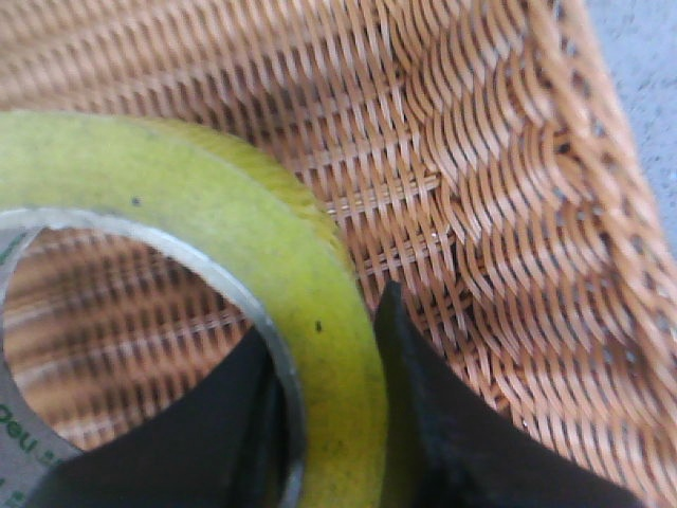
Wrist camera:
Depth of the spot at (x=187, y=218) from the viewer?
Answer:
Roughly 8.5 centimetres.
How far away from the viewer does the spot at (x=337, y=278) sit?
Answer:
Around 9.3 centimetres.
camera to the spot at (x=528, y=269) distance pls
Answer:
Approximately 16.3 centimetres.
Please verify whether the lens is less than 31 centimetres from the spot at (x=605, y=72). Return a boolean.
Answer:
true
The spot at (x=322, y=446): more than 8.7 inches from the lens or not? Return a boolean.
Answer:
false
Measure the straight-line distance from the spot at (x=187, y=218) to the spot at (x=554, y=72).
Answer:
My estimate is 10.9 centimetres.
